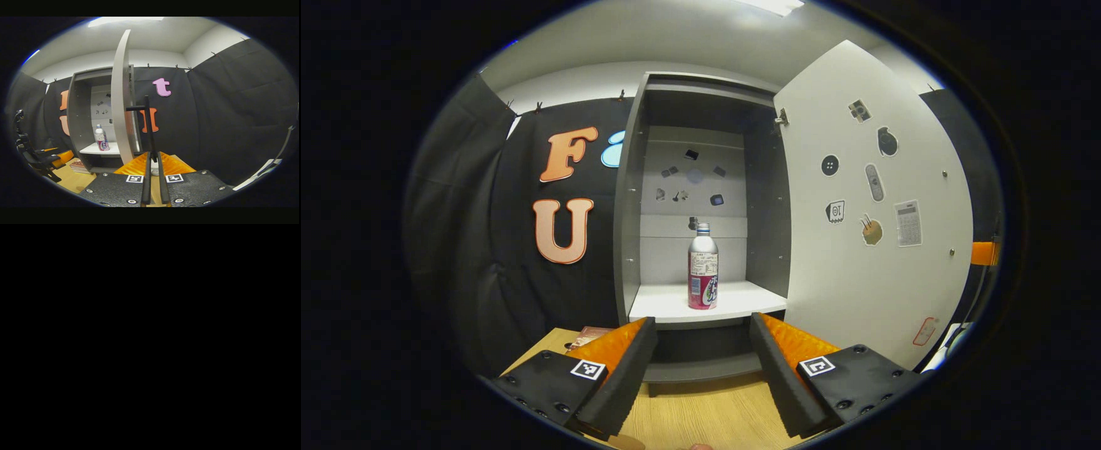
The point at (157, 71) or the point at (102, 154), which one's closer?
point at (102, 154)
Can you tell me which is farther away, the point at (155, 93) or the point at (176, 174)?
point at (155, 93)
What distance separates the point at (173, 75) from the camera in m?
1.132
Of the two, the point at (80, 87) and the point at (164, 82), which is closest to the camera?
point at (80, 87)
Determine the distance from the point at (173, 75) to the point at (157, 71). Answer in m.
0.206
